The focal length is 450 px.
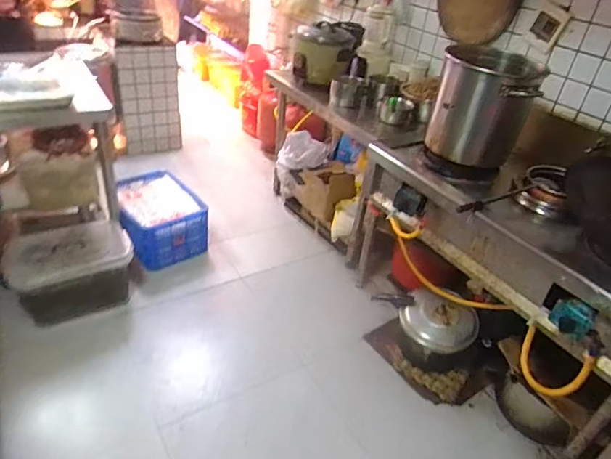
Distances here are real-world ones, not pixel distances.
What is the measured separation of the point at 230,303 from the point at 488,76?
4.548ft

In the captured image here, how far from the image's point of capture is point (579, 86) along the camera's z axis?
1.595 m

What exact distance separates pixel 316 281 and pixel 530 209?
3.142 ft

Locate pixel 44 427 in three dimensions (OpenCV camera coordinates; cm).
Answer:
(-89.9, 68.2, 155.0)

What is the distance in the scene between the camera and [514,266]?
138.4 centimetres

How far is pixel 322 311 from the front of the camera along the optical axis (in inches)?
79.72

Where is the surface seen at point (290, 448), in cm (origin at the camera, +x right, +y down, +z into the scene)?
(-5.1, 75.7, 155.6)

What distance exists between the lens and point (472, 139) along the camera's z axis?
5.155ft

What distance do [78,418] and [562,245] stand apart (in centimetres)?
176.3

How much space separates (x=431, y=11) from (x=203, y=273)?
1639 millimetres

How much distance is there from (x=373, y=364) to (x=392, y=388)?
0.125 meters

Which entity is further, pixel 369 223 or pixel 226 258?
pixel 226 258

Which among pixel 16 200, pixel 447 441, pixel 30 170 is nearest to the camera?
pixel 447 441

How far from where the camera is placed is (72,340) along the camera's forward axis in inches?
70.89

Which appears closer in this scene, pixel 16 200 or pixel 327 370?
pixel 327 370

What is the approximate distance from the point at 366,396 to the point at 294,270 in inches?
26.60

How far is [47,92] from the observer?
1659 mm

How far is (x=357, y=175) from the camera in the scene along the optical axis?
2.203 metres

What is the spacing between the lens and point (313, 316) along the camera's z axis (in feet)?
6.609

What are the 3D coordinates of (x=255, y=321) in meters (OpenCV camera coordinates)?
(-0.221, 0.403, 1.972)

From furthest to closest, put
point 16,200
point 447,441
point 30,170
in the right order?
point 16,200, point 30,170, point 447,441

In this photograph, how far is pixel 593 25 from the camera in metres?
1.527

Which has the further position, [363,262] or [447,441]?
[363,262]
